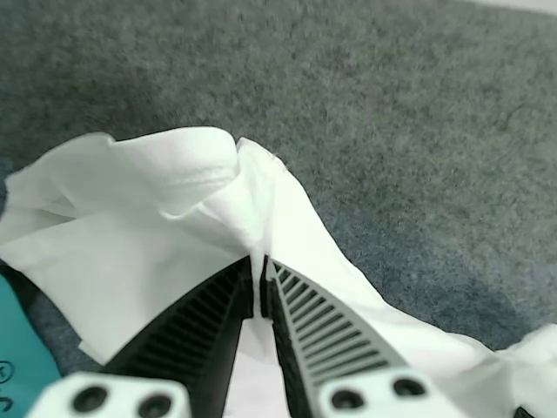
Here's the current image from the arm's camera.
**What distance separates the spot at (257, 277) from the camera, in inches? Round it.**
5 in

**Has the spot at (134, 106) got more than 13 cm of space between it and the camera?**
yes

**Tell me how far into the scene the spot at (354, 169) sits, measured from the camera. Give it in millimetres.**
247 mm

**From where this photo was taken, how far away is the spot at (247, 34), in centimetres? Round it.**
25 cm

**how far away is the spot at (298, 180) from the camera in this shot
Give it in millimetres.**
243 mm

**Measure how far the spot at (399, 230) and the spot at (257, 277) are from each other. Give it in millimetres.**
134 mm

